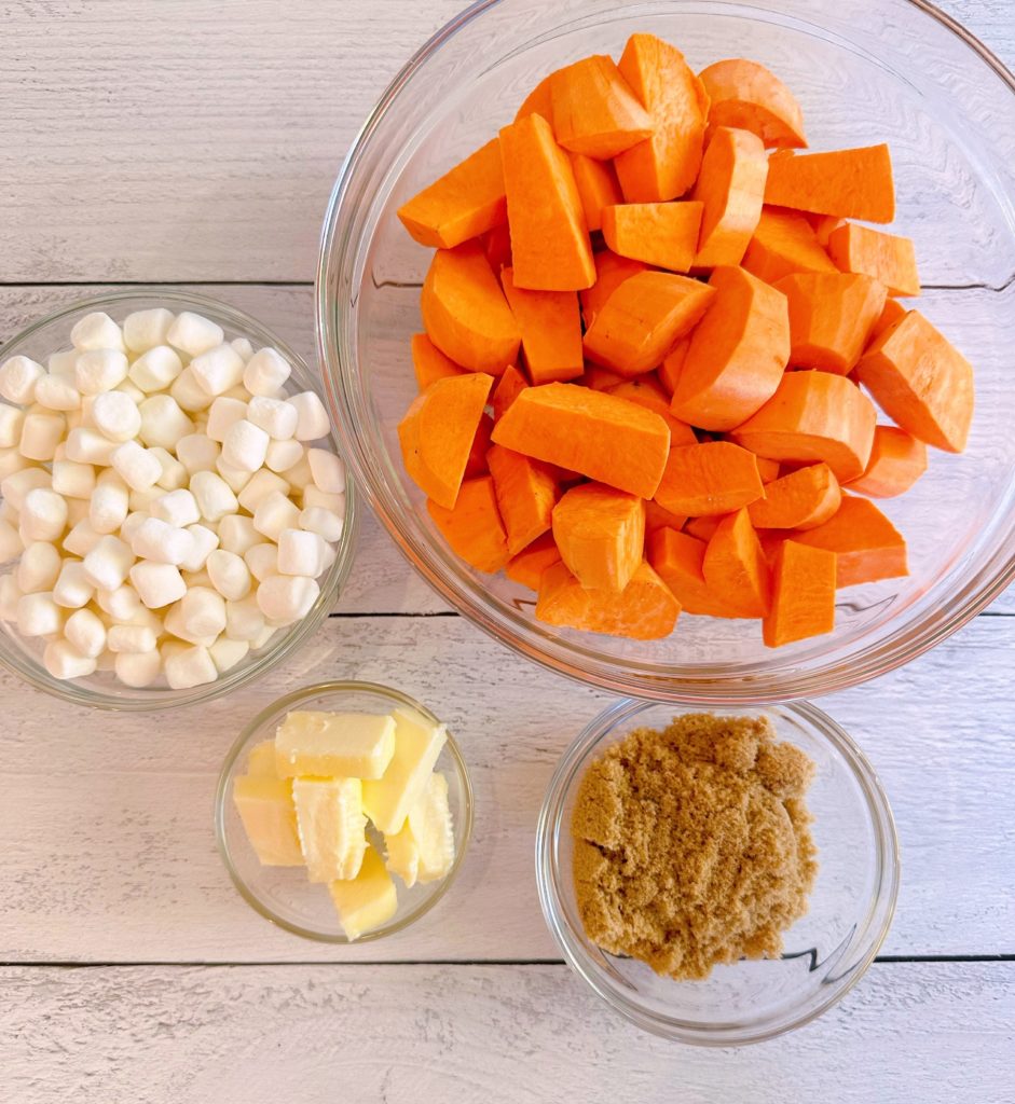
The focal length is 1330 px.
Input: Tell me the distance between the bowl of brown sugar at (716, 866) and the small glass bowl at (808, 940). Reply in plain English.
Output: roughly 5.0 centimetres
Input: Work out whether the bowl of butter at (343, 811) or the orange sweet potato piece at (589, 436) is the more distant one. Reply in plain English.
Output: The bowl of butter is the more distant one.
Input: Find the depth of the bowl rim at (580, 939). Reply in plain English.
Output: Somewhere near 38.2 centimetres.
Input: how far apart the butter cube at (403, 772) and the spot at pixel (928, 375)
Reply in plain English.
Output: 17.0 centimetres
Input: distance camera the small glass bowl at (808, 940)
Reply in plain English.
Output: It's 39.0 centimetres away.
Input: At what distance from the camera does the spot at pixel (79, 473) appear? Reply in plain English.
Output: About 35.8 centimetres.
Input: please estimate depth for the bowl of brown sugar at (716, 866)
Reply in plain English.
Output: Looks like 36.3 centimetres.
